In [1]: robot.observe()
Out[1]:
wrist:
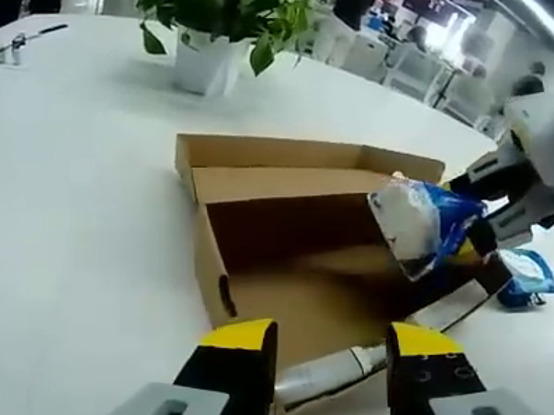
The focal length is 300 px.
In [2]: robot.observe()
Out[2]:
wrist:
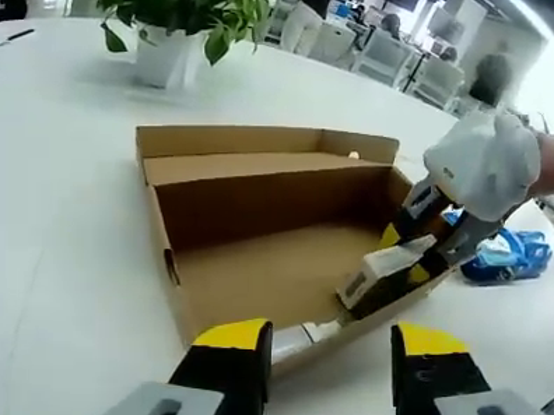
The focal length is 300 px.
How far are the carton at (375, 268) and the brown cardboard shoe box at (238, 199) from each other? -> 5 in
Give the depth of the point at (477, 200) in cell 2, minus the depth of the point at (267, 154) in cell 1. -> -9 in
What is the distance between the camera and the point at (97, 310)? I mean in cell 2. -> 8 in
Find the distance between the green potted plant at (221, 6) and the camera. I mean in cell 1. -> 14 in
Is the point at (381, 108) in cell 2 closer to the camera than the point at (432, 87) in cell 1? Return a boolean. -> true
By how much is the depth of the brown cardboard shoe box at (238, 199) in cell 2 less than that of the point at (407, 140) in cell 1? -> 15 in
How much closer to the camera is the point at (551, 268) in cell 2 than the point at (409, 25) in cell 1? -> 82 in
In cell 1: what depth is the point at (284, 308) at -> 10 in
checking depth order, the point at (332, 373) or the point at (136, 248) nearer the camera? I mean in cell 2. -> the point at (332, 373)
